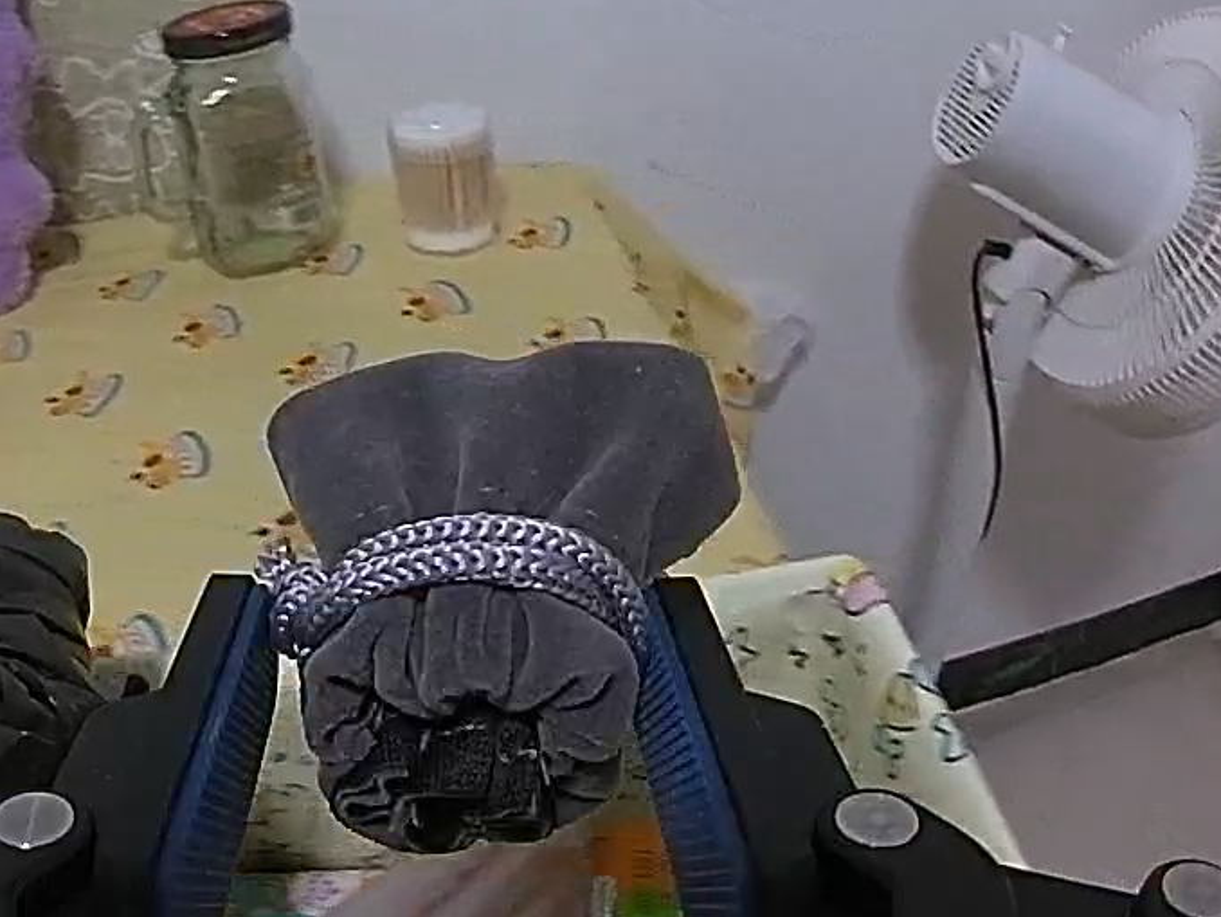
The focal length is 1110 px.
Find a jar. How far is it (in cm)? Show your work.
Position in the image: (254, 190)
Edge pixels: (199, 9), (258, 273)
Size in pixels = sqrt((258 - 199)^2 + (273 - 9)^2) = 271 px
Real size: about 15.1 cm
Depth = focal length * real size / size in pixels = 1110 * 15.1 / 271 = 61.8 cm
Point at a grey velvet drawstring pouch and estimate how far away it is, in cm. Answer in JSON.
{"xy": [463, 710], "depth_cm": 10.3}
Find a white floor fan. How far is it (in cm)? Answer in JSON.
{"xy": [1184, 190], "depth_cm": 56.7}
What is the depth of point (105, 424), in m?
0.500
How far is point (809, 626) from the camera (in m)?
0.239
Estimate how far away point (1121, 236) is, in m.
0.595
